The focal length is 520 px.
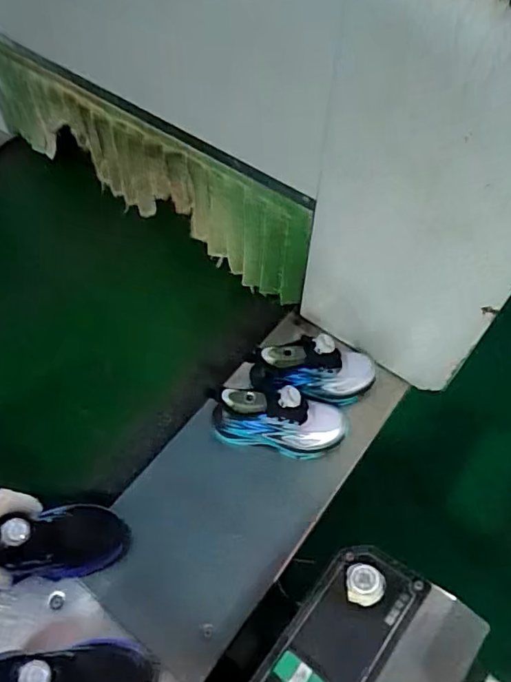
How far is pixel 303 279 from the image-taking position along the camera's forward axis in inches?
32.46

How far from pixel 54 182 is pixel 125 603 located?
0.85 metres

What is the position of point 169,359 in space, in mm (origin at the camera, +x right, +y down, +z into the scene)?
(-179, 38, 1076)

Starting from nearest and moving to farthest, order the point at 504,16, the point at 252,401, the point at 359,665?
the point at 504,16 → the point at 359,665 → the point at 252,401

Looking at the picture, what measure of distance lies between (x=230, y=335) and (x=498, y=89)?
2.083 ft

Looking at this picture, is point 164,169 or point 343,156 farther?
point 164,169

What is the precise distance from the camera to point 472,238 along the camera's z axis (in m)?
0.57

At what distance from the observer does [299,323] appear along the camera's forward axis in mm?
891

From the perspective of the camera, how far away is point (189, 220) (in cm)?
91.8

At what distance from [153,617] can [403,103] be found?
671 millimetres

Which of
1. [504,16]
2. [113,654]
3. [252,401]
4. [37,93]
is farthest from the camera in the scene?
[37,93]

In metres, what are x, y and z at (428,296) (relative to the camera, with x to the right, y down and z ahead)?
(0.229, -0.059, 0.685)

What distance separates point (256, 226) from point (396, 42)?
333 millimetres

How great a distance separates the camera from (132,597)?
0.67 meters

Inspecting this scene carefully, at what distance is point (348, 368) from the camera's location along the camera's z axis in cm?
77.9

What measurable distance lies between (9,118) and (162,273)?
0.49 meters

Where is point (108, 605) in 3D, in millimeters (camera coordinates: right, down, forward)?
(-188, 338, 663)

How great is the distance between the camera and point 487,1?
41.7cm

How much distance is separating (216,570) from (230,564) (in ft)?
0.06

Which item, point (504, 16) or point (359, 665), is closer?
point (504, 16)

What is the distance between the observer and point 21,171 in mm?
1148

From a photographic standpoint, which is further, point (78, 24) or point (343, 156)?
point (78, 24)

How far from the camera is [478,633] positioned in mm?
504
